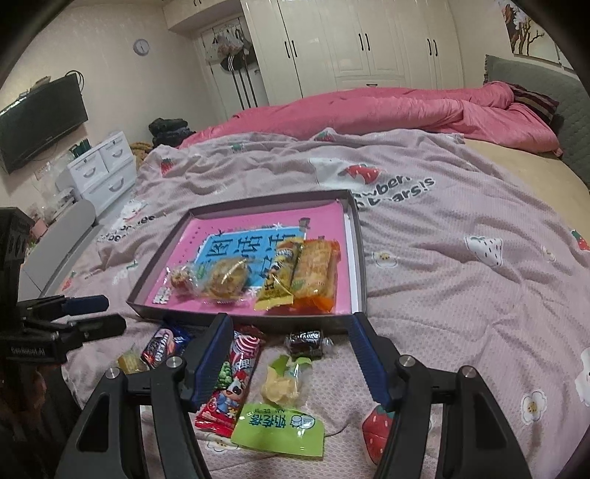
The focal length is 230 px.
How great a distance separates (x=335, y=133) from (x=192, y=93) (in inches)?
113.43

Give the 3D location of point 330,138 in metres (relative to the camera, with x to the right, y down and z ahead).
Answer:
(0.099, -0.305, 0.517)

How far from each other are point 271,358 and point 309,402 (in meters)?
0.059

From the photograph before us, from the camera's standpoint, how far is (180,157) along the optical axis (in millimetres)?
647

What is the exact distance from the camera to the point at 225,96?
261.2 cm

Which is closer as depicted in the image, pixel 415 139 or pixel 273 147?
pixel 415 139

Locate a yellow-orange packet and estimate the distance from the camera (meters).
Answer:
(313, 273), 0.231 meters

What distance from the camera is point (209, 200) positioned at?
46.2cm

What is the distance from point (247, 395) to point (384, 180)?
365 mm

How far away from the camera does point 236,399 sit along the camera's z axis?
0.162 meters

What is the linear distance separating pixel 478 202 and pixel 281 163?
0.400 metres

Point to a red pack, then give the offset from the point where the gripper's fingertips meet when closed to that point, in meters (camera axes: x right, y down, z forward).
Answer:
[232, 387], offset (-0.052, 0.075, 0.038)

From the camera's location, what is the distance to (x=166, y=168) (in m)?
0.652

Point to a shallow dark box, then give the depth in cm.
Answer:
[360, 258], 24.5 cm

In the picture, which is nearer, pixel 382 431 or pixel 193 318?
pixel 382 431

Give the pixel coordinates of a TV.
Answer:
[41, 122]

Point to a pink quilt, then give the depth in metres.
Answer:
(387, 111), 0.594 metres

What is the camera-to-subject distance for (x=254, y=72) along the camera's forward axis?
2310mm

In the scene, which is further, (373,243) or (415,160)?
(415,160)

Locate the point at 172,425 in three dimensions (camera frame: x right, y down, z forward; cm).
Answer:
(-3.4, 4.8, 4.4)

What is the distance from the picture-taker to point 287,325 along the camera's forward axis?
0.673 ft

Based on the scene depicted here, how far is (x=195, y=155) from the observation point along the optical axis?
23.80 inches

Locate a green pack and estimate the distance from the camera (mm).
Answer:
(278, 429), 140 mm
